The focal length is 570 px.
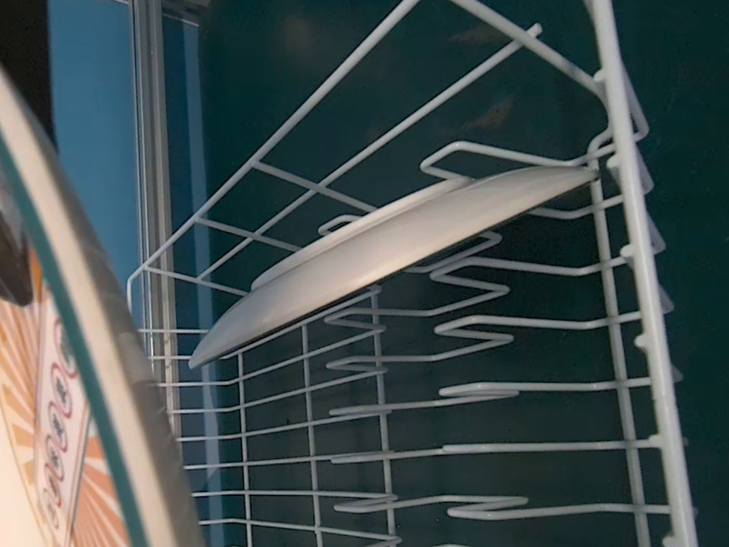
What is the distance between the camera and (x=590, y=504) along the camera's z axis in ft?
0.970

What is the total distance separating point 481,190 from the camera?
204 millimetres

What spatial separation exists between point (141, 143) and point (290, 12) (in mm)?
192

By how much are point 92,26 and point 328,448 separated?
530mm

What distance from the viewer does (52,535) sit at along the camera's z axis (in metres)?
0.149

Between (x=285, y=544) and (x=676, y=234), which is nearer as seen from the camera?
(x=676, y=234)

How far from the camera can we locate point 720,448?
26.7cm

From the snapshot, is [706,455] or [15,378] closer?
[15,378]

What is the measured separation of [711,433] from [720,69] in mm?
141

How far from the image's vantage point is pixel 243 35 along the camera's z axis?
638mm

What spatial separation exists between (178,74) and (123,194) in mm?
152

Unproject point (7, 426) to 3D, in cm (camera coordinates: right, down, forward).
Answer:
(-11.1, 4.4, 15.3)

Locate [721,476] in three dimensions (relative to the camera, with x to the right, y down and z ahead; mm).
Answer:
(139, 79, 264)

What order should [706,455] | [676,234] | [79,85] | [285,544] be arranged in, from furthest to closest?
[79,85], [285,544], [676,234], [706,455]

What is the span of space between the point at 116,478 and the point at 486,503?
308 mm

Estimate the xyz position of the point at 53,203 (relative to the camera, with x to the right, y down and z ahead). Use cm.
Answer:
(-3.9, -0.9, 6.7)

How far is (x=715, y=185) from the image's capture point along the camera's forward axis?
290mm

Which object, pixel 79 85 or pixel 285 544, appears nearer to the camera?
pixel 285 544

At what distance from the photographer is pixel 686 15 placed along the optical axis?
1.026ft

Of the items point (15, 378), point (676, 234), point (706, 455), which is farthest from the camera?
point (676, 234)

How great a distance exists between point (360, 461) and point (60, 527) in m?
0.284

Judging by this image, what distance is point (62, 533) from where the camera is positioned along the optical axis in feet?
0.474

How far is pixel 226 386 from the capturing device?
57.0 centimetres
